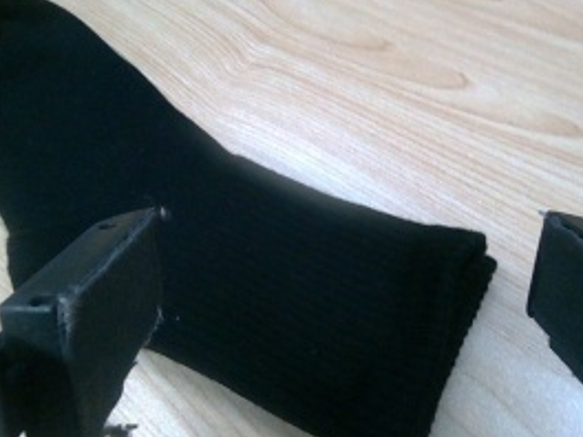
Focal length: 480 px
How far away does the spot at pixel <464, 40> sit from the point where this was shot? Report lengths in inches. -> About 9 inches
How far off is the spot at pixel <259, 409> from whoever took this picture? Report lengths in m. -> About 0.15 meters
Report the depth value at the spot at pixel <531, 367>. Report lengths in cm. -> About 14 centimeters
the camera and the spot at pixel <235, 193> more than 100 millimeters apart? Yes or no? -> Yes
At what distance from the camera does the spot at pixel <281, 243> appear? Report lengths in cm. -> About 17 centimeters
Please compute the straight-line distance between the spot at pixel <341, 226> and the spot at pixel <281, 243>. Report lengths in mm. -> About 21 millimeters
